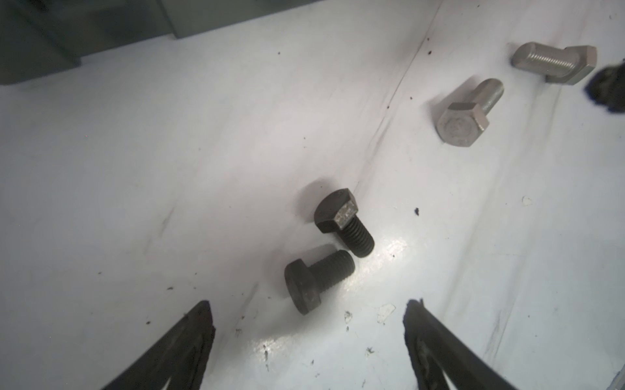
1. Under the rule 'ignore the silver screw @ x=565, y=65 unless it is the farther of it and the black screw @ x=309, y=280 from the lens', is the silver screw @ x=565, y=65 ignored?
no
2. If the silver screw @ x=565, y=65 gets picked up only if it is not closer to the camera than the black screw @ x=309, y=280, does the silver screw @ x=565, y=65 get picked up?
yes
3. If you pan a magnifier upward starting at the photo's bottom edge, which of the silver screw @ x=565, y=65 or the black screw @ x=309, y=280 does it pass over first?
the black screw
